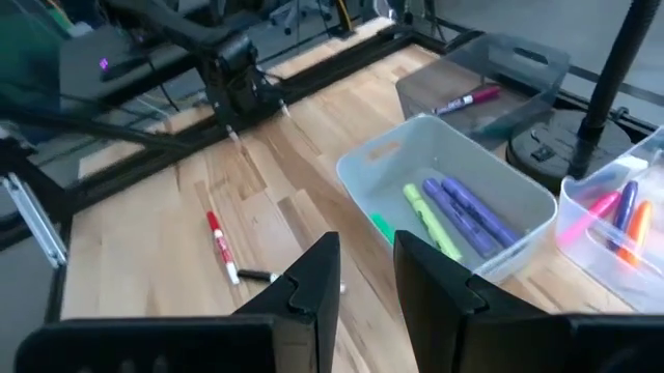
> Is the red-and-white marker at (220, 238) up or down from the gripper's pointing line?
Move the gripper down.
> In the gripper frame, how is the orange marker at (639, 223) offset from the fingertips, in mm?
The fingertips will meet the orange marker at (639, 223) after a gripper-frame move of 286 millimeters to the right, 93 millimeters down and 198 millimeters forward.
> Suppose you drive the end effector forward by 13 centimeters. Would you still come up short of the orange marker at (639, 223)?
Yes.
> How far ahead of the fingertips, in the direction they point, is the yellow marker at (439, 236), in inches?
Close to 8.9 inches.
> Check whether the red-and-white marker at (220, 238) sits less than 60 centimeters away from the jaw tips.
Yes.
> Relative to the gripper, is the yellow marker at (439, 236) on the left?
No.
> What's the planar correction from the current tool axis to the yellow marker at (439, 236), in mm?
You'd move 99 millimeters to the right and 122 millimeters down.
